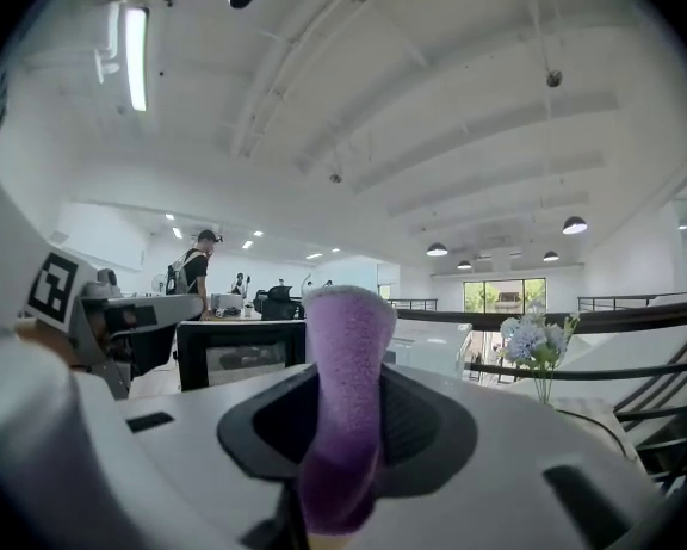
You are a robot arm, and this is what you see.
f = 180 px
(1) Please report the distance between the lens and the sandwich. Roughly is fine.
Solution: Not in frame
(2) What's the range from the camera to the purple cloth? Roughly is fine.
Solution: 0.1 meters
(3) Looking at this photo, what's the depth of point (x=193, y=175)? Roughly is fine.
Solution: 2.2 meters
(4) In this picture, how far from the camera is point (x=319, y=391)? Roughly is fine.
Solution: 0.1 meters
